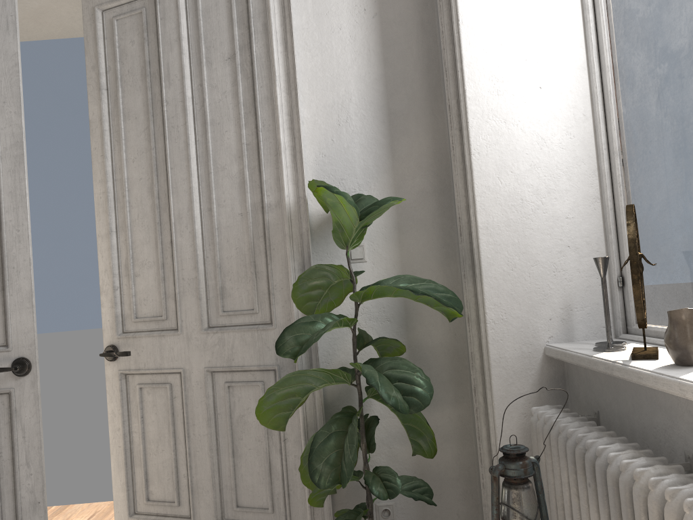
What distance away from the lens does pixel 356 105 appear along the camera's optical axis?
100 inches

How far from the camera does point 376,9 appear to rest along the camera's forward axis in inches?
101

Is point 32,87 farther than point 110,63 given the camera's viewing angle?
Yes

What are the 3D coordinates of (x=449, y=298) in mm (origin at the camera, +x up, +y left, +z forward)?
(-118, -361, 2097)

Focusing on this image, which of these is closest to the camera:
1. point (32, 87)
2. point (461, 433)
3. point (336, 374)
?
point (336, 374)

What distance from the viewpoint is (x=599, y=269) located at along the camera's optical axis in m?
1.86

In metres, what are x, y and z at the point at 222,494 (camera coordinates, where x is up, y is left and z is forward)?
(-1.02, 0.55, 2.66)

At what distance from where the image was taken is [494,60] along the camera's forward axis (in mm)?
2193

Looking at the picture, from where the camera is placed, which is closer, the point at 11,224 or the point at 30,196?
the point at 11,224

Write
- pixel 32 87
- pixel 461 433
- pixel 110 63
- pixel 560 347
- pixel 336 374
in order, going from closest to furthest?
1. pixel 560 347
2. pixel 336 374
3. pixel 461 433
4. pixel 110 63
5. pixel 32 87

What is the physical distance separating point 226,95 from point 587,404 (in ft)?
6.34

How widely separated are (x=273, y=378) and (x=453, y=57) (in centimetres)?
149

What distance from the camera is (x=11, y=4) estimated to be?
8.43 ft

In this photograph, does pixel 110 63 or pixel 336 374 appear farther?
pixel 110 63

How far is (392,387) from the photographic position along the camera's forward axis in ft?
6.21

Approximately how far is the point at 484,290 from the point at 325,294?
61 cm

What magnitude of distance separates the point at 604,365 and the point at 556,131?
925 mm

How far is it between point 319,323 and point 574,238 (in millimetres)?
968

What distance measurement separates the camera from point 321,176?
2.53m

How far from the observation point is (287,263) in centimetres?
251

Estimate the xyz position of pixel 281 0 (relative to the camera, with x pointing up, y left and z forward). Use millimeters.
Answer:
(1129, 279, 2559)

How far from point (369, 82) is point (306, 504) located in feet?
5.84

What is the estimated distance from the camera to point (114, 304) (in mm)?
2872
